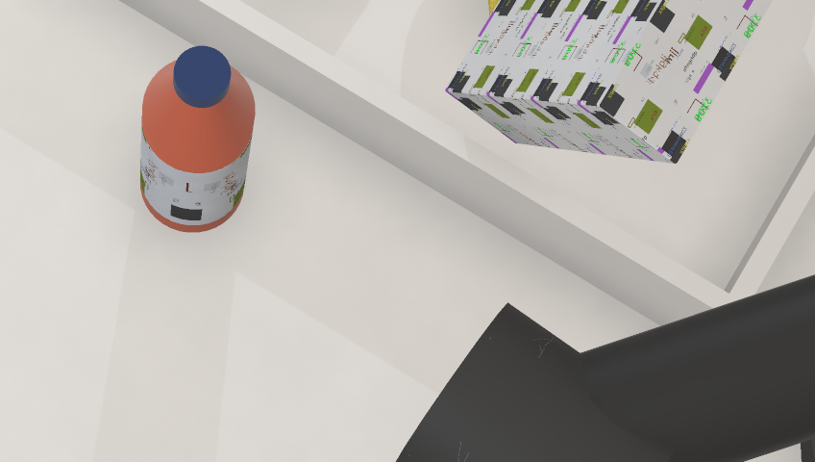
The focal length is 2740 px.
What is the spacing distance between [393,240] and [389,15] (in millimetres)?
140

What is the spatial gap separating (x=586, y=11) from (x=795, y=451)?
11.96 inches

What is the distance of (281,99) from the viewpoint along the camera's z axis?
1.632 metres

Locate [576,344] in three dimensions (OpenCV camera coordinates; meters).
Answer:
(0.099, 0.066, 1.608)

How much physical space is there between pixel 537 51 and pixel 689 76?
107 mm

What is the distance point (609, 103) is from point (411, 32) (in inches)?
10.37

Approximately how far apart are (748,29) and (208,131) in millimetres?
292

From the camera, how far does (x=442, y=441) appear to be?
1244mm

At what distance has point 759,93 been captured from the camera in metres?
1.662

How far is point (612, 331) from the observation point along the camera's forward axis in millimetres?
1612

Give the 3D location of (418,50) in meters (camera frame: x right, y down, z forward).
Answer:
(0.007, -0.108, 1.647)

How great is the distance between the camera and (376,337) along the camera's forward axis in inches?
62.84

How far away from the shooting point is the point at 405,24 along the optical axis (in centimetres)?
165.1

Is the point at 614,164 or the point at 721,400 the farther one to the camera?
the point at 614,164

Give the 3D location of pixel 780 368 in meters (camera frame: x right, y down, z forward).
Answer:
(0.169, 0.062, 1.242)

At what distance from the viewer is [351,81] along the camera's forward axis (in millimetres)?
1560

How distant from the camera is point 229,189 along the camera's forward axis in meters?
1.545

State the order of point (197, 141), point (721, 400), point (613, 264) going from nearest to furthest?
point (721, 400)
point (197, 141)
point (613, 264)

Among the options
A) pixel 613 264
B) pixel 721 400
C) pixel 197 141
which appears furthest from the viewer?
pixel 613 264

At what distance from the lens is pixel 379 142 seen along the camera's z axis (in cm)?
160.7

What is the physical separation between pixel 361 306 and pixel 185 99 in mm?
220

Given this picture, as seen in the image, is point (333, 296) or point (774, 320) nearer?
point (774, 320)

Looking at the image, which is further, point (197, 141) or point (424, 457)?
point (197, 141)
